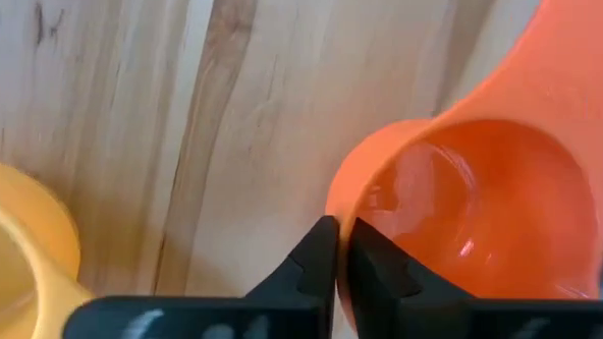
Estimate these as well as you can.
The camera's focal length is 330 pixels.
**Is the orange cup seen at x=474, y=209 more than 2.1 inches from where the picture was taken? Yes or no?**
Yes

**Is the surface at x=331, y=14 more than 4 inches from where the picture was taken? Yes or no?**
Yes

**Is the surface at x=85, y=110 more than 3 inches from where the picture was taken? Yes or no?**
Yes

